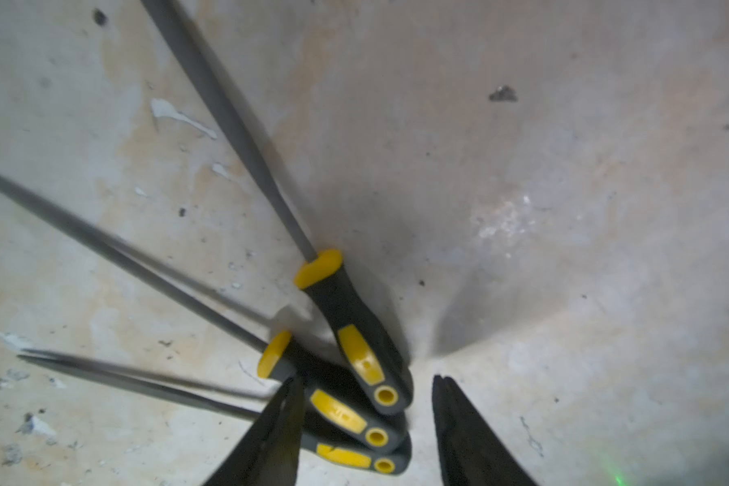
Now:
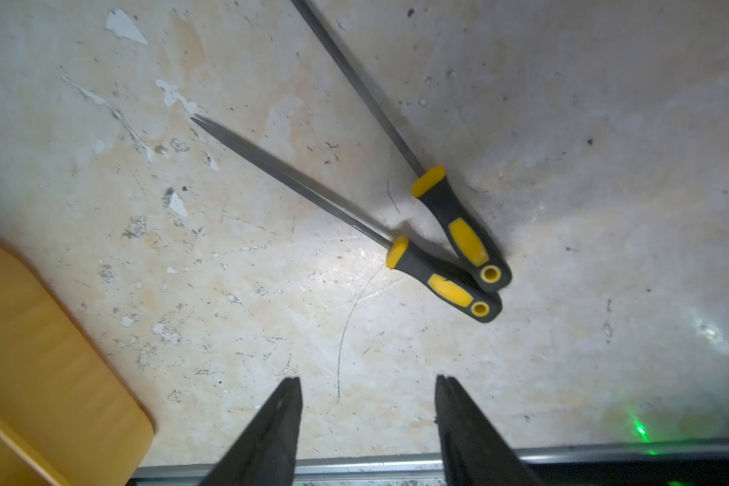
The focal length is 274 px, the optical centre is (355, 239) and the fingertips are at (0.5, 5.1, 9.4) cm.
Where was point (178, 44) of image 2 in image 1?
out of view
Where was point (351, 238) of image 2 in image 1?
[229, 419]
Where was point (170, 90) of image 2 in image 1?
out of view
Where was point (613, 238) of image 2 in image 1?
[494, 361]
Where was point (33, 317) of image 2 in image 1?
out of view
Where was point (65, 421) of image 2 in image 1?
out of view
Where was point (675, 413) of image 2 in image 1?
out of view
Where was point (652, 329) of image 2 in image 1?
[580, 433]
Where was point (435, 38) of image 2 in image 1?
[219, 228]
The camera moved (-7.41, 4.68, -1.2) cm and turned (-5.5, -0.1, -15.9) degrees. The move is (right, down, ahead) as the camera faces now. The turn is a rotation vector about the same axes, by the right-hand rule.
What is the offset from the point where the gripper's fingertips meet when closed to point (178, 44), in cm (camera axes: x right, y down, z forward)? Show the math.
Same point in image 1: out of view, so can't triangulate
Depth ≈ 12.3 cm
Right of the camera ≈ -8.0 cm
Down from the camera ≈ -8.2 cm
Offset = (right, down, depth) - fingertips = (-8.0, -8.2, 12.3) - (0.5, 5.1, 9.4) = (-8.5, -13.3, 2.9) cm
Between the fingers? no
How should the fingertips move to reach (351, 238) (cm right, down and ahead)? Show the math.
Same point in image 1: (229, 419)
Lens distortion: small
With the camera's turn undone = (229, 419) rotated by (5.5, 0.1, 15.9) degrees = (197, 345)
Disparity in x = 197 - 351 = -154 px
Pixels from centre = 197 - 355 = -158 px
Depth = (focal length * move right - pixels from centre * move ahead) / disparity = (274 * (-7.41) - (-158) * (-1.2)) / (-154) = (-2030.34 - 189.6) / (-154) = -2219.94 / (-154) = 14.4 cm
Right of the camera = (x - centre x) * depth / focal length = (351 - 355) * 14.4 / 274 = -0.2 cm
Down from the camera = (y - centre y) * depth / focal length = (238 - 239) * 14.4 / 274 = -0.1 cm
Offset = (right, down, depth) - fingertips = (-0.2, -0.1, 14.4) - (0.5, 5.1, 9.4) = (-0.7, -5.2, 5.0) cm
Between the fingers? no
